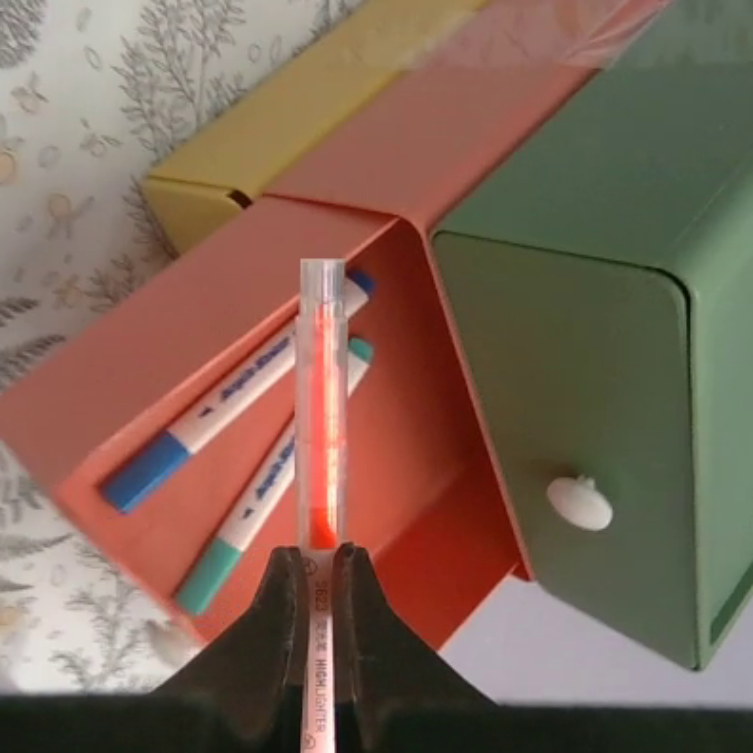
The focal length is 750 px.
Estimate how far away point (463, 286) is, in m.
0.199
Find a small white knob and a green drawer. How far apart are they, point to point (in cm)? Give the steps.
Small white knob: at (579, 502), depth ≈ 22.8 cm
Green drawer: at (687, 276), depth ≈ 14.9 cm
Offset across the image ≈ 5.0 cm
Depth offset = 22.8 - 14.9 = 7.9 cm
Total distance = √(offset across the image² + depth offset²) = √(5.0² + 7.9²) = 9.3 cm
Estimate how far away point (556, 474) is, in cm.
23.7
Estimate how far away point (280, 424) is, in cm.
28.4
